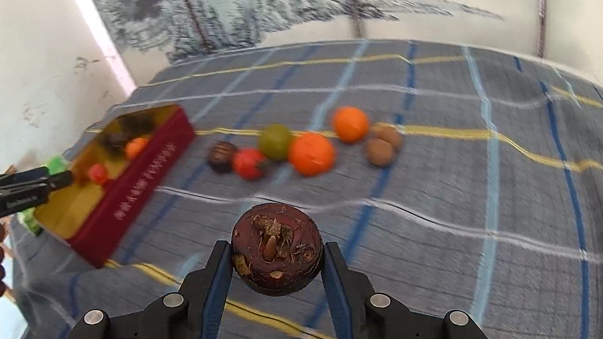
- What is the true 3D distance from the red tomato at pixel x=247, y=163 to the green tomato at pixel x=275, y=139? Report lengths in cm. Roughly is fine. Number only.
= 4
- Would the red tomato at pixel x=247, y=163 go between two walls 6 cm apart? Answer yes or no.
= yes
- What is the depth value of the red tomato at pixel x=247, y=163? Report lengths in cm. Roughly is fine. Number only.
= 26
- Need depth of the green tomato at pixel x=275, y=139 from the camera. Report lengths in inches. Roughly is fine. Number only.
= 10
